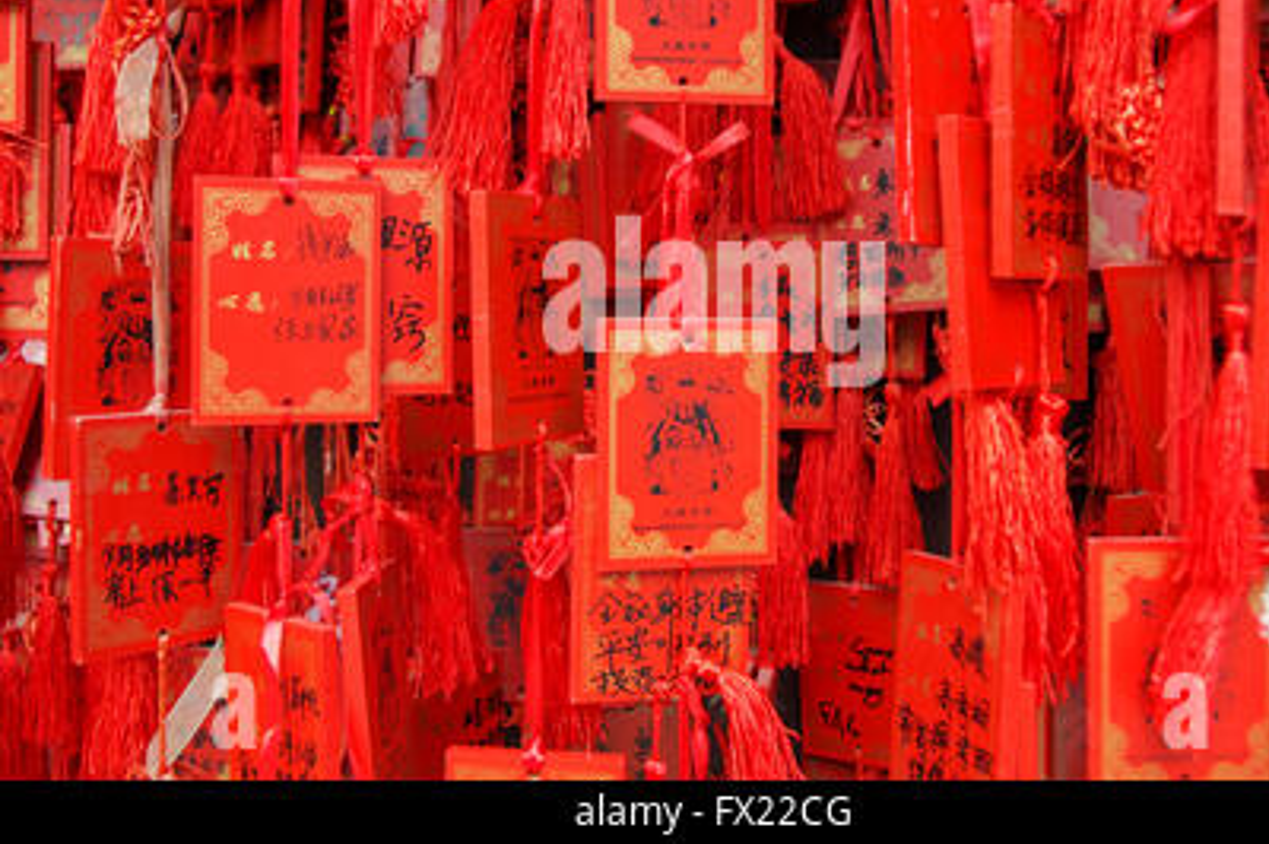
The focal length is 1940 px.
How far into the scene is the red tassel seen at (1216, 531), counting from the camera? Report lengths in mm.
759
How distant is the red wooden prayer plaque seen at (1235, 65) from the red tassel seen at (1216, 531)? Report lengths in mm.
182
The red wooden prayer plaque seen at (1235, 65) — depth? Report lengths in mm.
759
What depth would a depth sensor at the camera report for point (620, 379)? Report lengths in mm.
812
